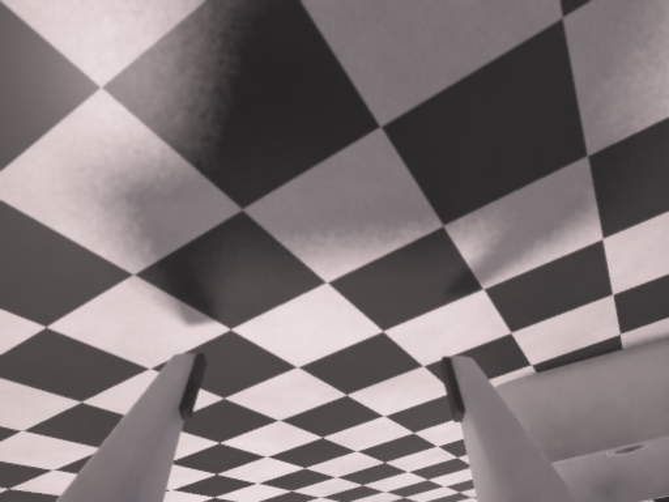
closest to lens, the spot at pixel (576,140) or the tray at pixel (601,421) - the spot at pixel (576,140)
distance camera to the spot at pixel (192,437) - 20.0 cm
the spot at pixel (667,466) camera depth - 29.9 cm
the spot at pixel (367,475) z distance from camera - 29.1 cm
true distance the tray at pixel (601,421) to the spot at pixel (367,475) - 16.7 cm
3D distance between the spot at pixel (192,437) and the spot at pixel (149,311) - 10.4 cm
excess range of the spot at pixel (77,430) relative to the spot at pixel (149,311) - 5.5 cm
